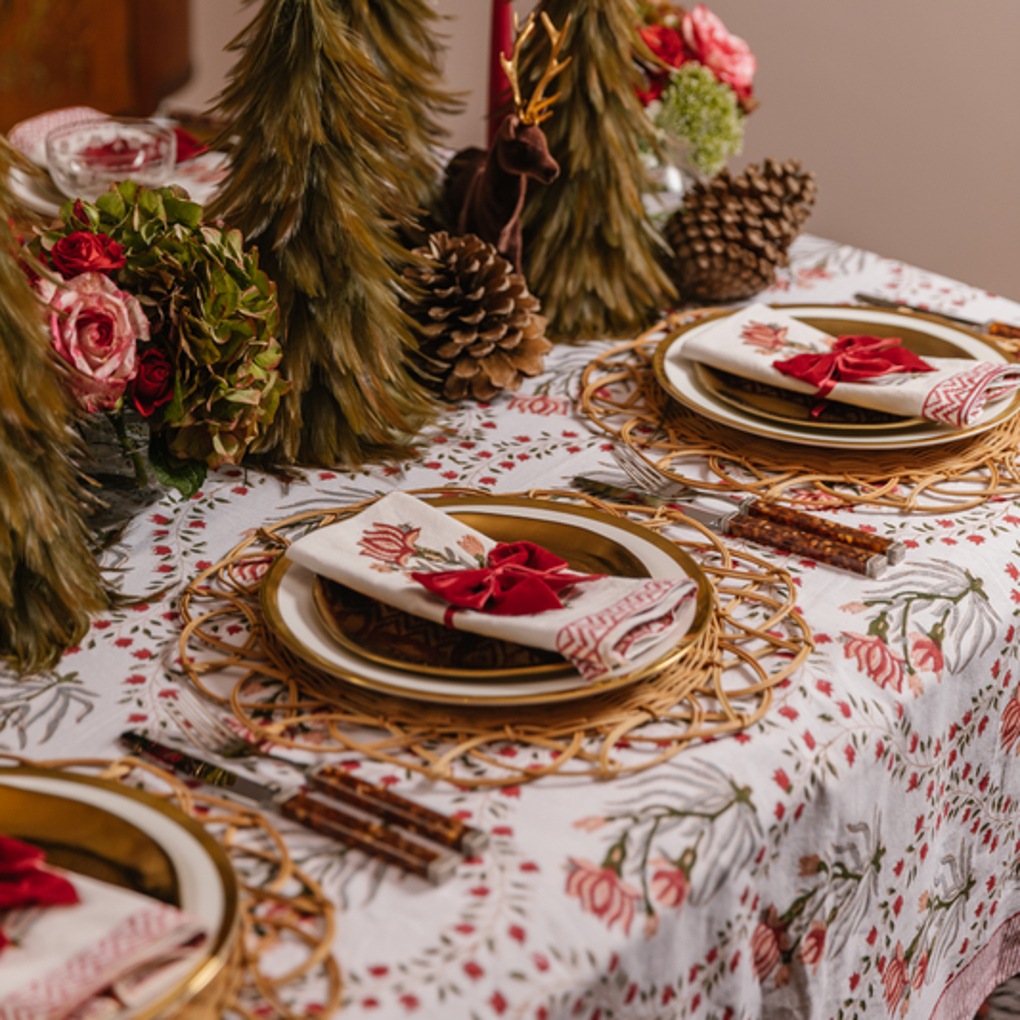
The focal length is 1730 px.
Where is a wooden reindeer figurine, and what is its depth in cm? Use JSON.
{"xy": [508, 159], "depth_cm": 152.5}
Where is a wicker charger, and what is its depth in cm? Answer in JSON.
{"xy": [473, 731], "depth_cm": 104.8}
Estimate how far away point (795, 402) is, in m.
1.459
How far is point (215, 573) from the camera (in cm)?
121.9
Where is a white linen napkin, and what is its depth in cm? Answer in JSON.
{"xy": [452, 546], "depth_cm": 118.8}
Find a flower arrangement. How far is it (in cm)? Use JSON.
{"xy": [163, 328], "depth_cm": 125.1}
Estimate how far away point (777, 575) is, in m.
1.224
